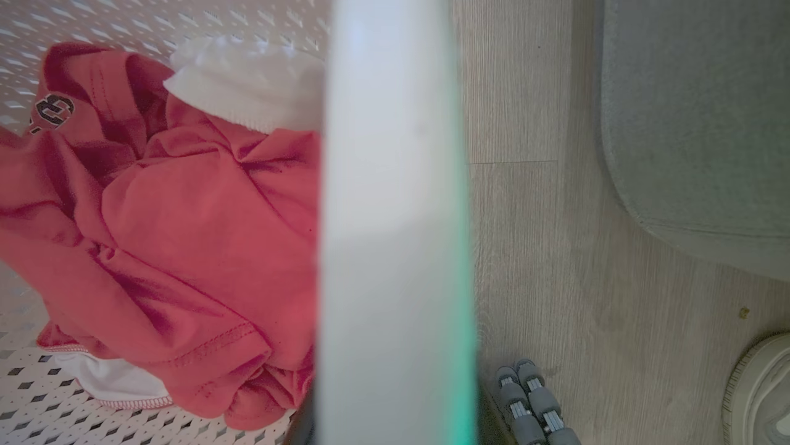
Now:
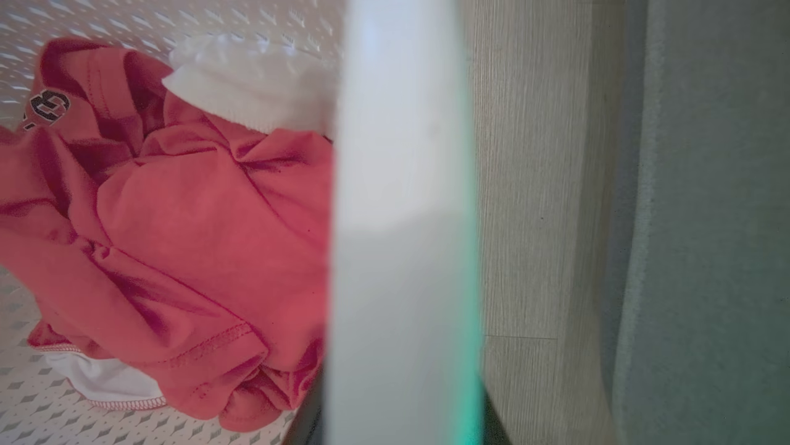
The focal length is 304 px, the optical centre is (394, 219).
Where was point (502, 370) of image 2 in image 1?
[507, 190]
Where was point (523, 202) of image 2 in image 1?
[522, 31]
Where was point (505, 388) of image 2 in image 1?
[510, 206]
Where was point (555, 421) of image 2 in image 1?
[558, 234]
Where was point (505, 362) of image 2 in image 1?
[510, 182]
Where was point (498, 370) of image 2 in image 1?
[504, 190]
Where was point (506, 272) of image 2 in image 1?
[508, 97]
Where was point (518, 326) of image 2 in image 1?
[521, 147]
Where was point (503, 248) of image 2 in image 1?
[505, 75]
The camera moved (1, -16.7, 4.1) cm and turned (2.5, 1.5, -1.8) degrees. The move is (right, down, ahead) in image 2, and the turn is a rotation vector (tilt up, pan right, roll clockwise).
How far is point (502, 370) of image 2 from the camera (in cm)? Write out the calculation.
Same point in image 1: (507, 190)
Lens distortion: small
Without the rotation = (507, 190) rotated by (-2.5, -1.5, 1.8) degrees = (498, 207)
Shift in y = 207 - 370 = -163 px
Pixels from centre = 207 - 219 = -12 px
Depth = (focal length × move down - pixels from centre × move ahead) / shift = (304 × (-16.7) - (-12) × 4.1) / (-163) = (-5076.8 - (-49.2)) / (-163) = -5027.6 / (-163) = 30.8 cm
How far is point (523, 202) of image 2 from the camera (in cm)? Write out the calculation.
Same point in image 1: (522, 31)
Lens distortion: small
Without the rotation = (522, 31) rotated by (-2.5, -1.5, 1.8) degrees = (515, 55)
Shift in y = 55 - 202 = -147 px
Pixels from centre = 55 - 219 = -164 px
Depth = (focal length × move down - pixels from centre × move ahead) / shift = (304 × (-16.7) - (-164) × 4.1) / (-147) = (-5076.8 - (-672.4)) / (-147) = -4404.4 / (-147) = 30.0 cm
